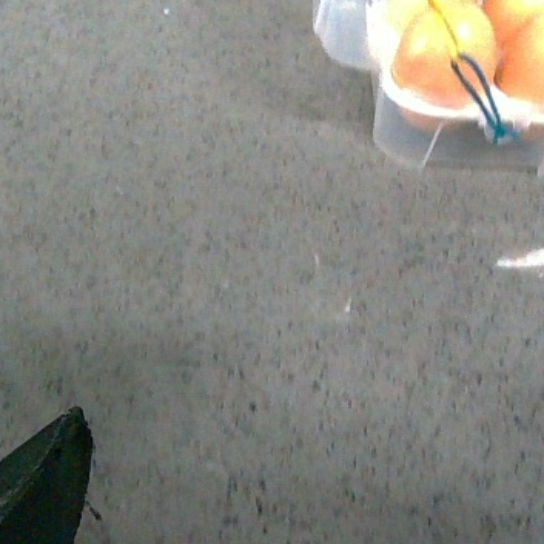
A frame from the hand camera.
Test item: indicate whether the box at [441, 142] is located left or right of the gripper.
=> Right
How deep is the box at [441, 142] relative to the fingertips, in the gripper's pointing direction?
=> 18.3 cm
